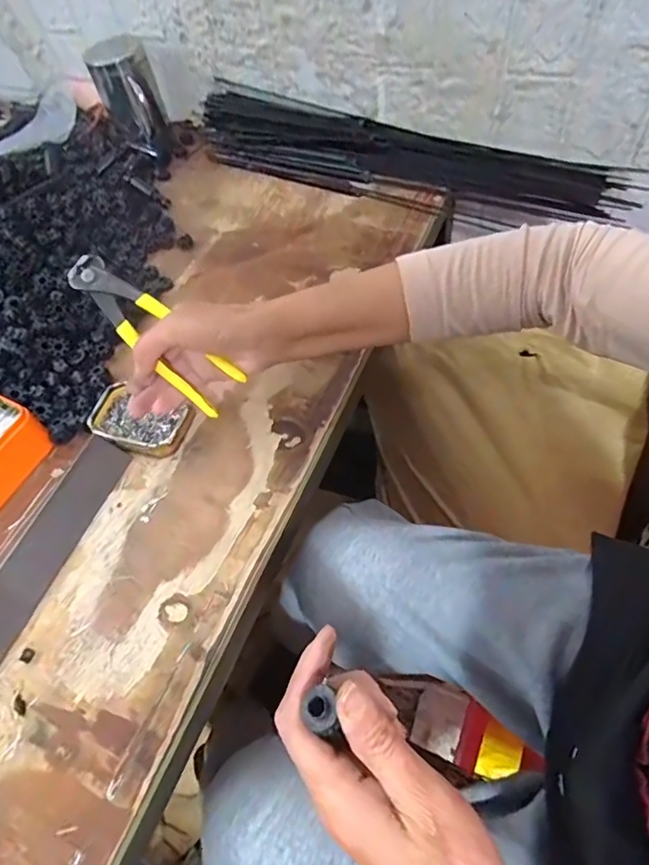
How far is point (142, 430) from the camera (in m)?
0.449
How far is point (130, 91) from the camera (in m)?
0.640
